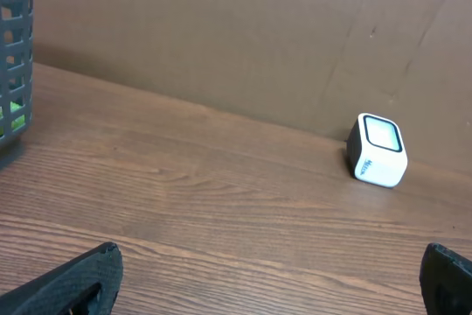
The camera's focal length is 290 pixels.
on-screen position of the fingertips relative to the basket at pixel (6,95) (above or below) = below
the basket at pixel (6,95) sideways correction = left: 25 cm
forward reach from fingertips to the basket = 20 cm
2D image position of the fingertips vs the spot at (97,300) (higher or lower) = higher
